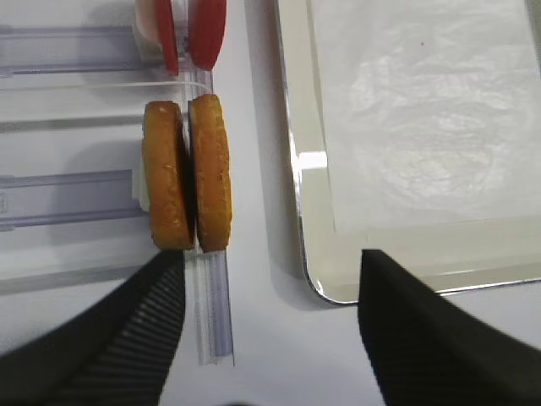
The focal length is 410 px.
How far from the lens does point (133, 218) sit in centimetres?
30.8

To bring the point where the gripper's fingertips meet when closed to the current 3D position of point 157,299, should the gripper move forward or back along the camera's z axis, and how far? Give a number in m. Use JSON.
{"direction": "back", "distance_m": 0.026}

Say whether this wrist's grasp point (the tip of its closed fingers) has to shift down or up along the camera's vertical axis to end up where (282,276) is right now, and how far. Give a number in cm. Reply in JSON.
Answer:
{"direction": "down", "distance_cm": 4.3}

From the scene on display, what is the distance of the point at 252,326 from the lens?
1.016 feet

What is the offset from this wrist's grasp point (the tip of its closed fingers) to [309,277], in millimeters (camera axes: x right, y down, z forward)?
(28, 43, 190)

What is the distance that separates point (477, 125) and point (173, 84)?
10.03 inches

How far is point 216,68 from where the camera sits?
13.15 inches

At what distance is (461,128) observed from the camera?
0.35 meters

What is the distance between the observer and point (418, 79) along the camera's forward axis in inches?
13.91

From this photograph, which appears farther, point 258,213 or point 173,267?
point 258,213

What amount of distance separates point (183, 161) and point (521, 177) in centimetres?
28.7

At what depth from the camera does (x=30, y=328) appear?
11.40 inches

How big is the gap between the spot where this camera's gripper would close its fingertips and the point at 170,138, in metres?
0.13

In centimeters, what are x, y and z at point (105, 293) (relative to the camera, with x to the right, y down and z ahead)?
(-11.9, 7.8, 29.9)

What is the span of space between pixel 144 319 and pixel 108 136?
25.4 centimetres

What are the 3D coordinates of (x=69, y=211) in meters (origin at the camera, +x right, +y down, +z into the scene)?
(-0.146, 0.020, 0.302)

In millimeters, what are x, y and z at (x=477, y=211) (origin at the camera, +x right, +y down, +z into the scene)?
(169, 23, 344)

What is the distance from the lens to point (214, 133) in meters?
0.22

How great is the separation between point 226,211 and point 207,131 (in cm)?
4.4

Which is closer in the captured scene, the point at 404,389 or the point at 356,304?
the point at 404,389

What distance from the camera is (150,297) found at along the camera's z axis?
9.1 centimetres

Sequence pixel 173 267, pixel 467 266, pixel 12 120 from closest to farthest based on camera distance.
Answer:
pixel 173 267, pixel 12 120, pixel 467 266

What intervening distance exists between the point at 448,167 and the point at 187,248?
0.23 m

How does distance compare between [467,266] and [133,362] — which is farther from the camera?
[467,266]

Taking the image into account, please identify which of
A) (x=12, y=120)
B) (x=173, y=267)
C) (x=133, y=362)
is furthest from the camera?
(x=12, y=120)

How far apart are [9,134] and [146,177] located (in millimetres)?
154

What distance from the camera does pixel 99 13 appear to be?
1.074 feet
